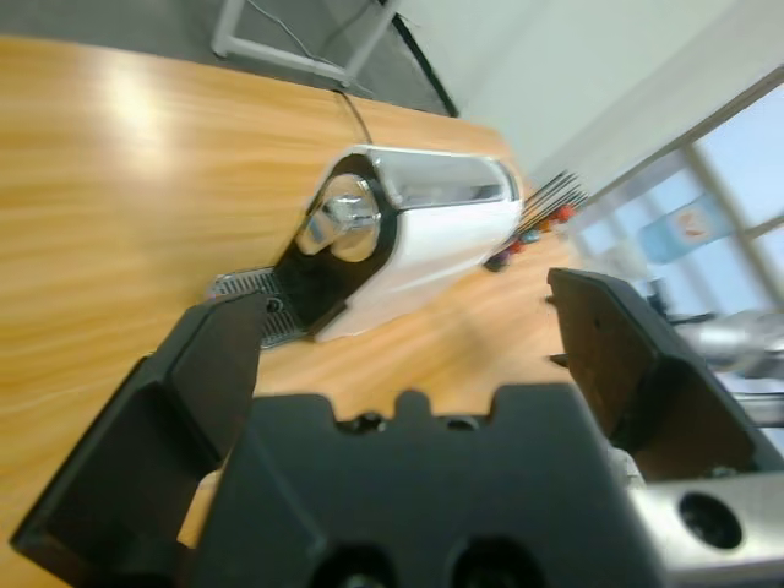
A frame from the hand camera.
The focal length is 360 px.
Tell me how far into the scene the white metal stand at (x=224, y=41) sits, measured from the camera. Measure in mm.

1507 millimeters

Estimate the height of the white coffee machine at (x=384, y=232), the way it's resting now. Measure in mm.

221 millimeters

